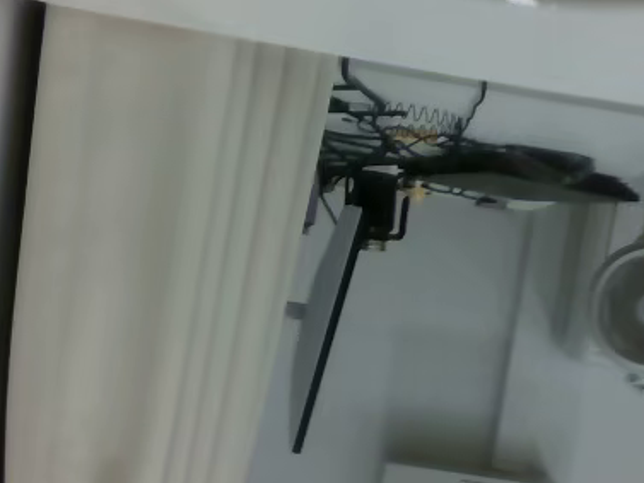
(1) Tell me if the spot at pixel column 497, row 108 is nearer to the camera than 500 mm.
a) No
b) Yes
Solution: a
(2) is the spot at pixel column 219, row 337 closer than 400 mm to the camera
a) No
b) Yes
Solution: a
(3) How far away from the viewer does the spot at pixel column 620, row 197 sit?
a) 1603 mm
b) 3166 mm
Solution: a
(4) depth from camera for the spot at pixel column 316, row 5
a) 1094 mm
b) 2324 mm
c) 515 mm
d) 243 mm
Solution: c
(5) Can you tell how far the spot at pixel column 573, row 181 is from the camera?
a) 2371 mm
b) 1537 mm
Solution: b
